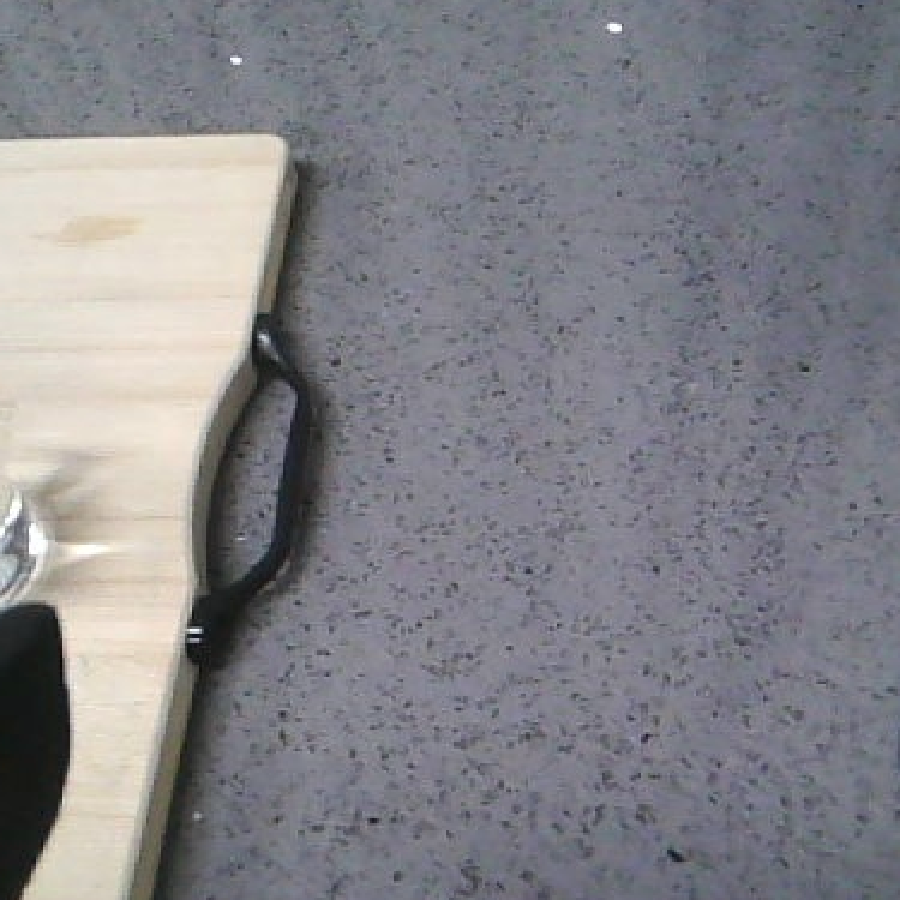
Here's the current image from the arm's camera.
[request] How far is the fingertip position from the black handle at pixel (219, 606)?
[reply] 21 cm
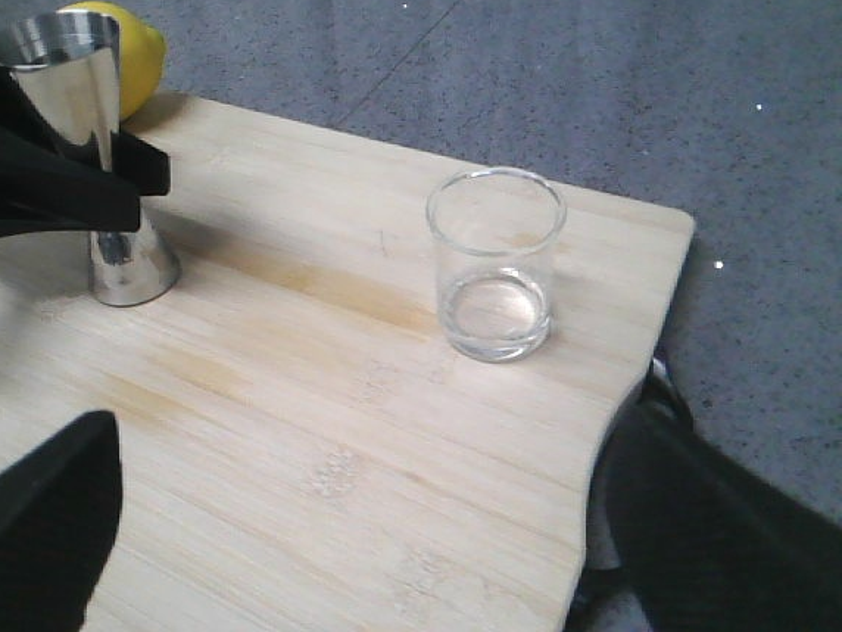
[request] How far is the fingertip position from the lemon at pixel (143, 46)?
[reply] 35 cm
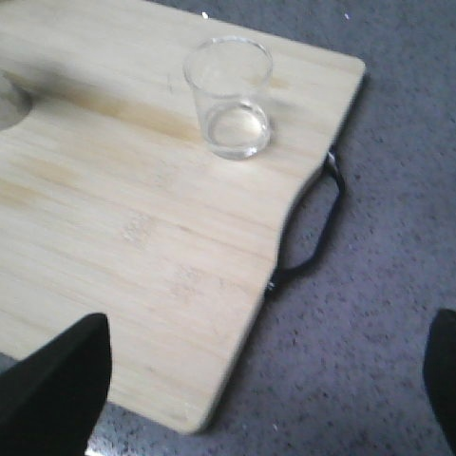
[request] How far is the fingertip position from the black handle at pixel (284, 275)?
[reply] 15 cm
